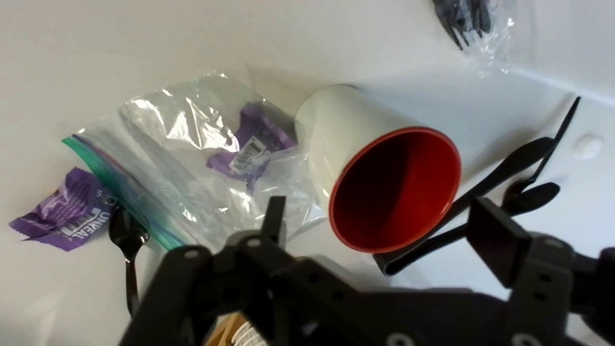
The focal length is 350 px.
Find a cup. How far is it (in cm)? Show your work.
Pixel: (389, 192)
Opposite edges: (298, 139), (443, 215)
Apparent size = √((443 − 298)² + (215 − 139)²) = 164 px
True size ≈ 11.4 cm
Distance from the camera = focal length × true size ÷ apparent size = 350 × 11.4 ÷ 164 = 24.3 cm
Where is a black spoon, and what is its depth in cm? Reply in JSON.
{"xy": [129, 236], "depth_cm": 28.4}
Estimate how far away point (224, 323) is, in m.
0.348
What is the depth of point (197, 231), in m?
0.305
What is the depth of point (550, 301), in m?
0.084
